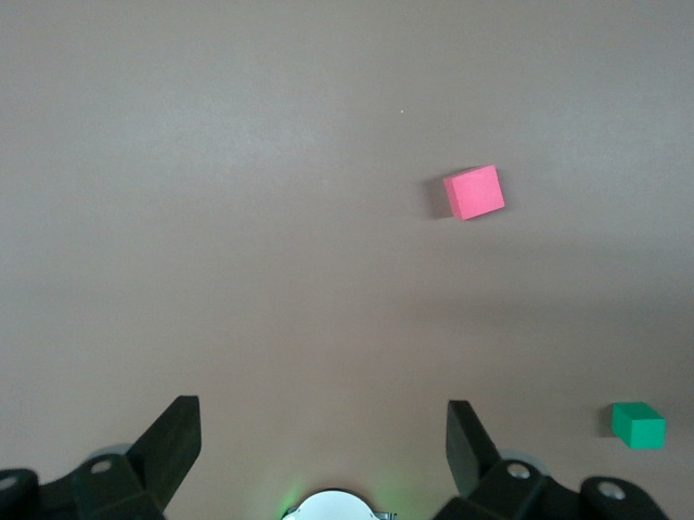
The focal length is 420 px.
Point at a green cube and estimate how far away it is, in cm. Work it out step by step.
Position in the image: (637, 423)
Edges: (638, 402), (638, 447)
Size in the image = 447 - 402 = 45 px
Actual size ≈ 7.1 cm
Distance = focal length · actual size / size in the image = 420 · 7.1 / 45 = 66.3 cm
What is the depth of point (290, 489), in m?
0.736
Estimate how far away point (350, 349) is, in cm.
67.9
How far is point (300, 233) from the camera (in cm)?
64.6
